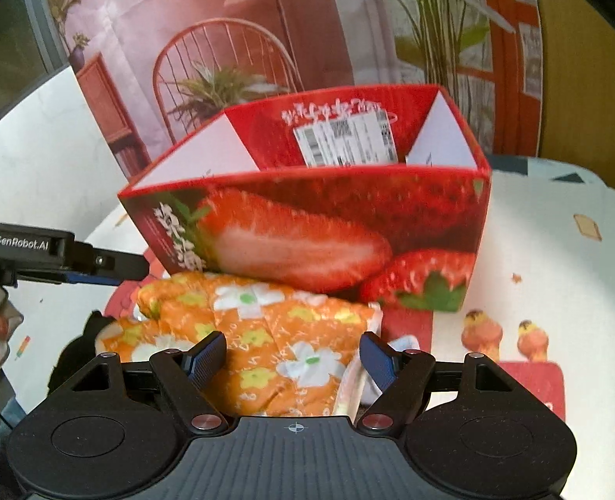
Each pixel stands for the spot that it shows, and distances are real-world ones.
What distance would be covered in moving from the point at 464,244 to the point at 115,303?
1.268ft

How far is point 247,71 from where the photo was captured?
0.544 m

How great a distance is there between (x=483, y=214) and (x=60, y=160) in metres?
1.320

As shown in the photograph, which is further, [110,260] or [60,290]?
[60,290]

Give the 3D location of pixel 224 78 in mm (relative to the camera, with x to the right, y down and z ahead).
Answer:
(-185, -399, 567)

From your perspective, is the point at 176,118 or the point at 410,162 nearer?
the point at 410,162

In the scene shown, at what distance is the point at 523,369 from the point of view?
160 millimetres

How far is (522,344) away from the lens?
0.174 m

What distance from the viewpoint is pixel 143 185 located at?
0.262 metres

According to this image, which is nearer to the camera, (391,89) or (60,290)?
(391,89)

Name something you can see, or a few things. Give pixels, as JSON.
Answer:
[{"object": "orange floral cloth", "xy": [260, 347]}]

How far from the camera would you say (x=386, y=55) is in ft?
1.464

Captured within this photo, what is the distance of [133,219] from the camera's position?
9.93 inches

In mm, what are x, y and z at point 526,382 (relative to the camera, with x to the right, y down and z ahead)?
(163, 93, 151)

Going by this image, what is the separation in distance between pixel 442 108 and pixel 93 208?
1.285 metres

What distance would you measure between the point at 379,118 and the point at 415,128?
0.047 meters

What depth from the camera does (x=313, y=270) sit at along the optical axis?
0.741 ft

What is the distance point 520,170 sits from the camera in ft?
1.132
